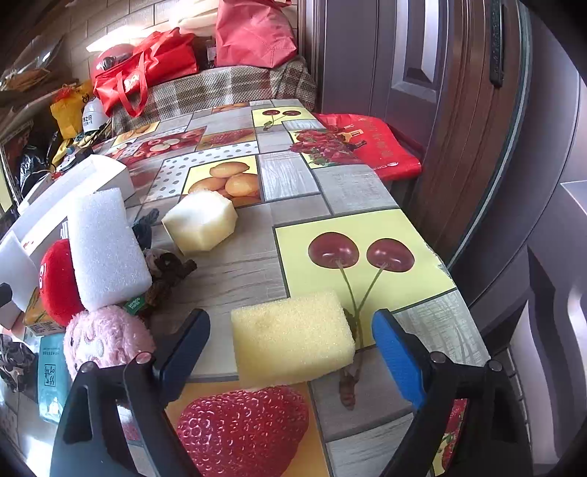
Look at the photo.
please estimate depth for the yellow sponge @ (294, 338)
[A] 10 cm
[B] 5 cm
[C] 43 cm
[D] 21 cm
[A] 10 cm
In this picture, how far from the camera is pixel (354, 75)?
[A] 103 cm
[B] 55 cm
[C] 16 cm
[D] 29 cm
[B] 55 cm
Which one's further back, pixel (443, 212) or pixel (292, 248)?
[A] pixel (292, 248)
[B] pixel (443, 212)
[B] pixel (443, 212)
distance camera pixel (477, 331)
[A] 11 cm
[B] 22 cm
[A] 11 cm
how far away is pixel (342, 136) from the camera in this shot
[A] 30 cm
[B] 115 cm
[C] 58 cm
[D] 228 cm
[C] 58 cm
